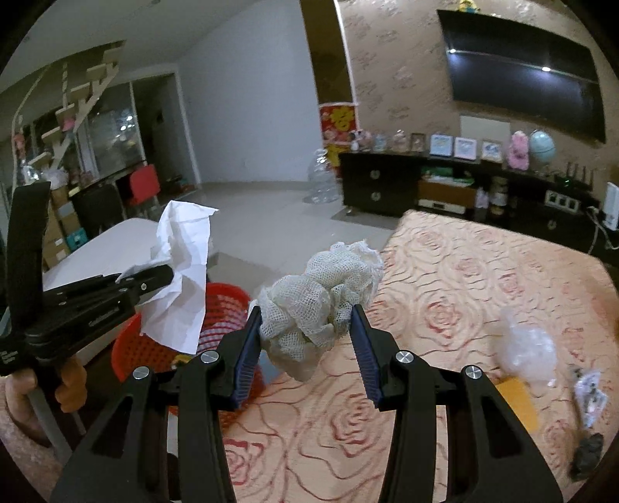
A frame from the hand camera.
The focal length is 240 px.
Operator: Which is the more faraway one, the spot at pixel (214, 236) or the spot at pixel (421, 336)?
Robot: spot at pixel (214, 236)
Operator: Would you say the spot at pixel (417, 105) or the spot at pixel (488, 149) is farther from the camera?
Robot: spot at pixel (417, 105)
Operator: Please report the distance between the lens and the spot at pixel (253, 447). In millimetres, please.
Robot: 181
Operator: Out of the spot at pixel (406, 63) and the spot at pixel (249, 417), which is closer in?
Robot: spot at pixel (249, 417)
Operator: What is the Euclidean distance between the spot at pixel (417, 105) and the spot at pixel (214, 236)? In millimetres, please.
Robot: 1791
